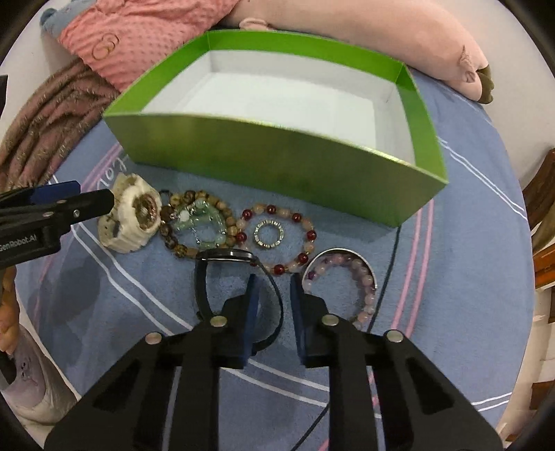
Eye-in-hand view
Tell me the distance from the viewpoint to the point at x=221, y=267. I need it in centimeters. 15.1 centimetres
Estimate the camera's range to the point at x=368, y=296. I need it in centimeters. 13.5 centimetres
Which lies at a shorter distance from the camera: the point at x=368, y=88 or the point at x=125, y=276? the point at x=125, y=276
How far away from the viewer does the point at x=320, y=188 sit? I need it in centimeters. 14.8 centimetres
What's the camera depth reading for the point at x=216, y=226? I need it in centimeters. 15.9 centimetres
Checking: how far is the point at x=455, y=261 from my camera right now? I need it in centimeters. 15.1 centimetres
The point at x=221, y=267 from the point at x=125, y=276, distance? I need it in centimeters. 8.7 centimetres
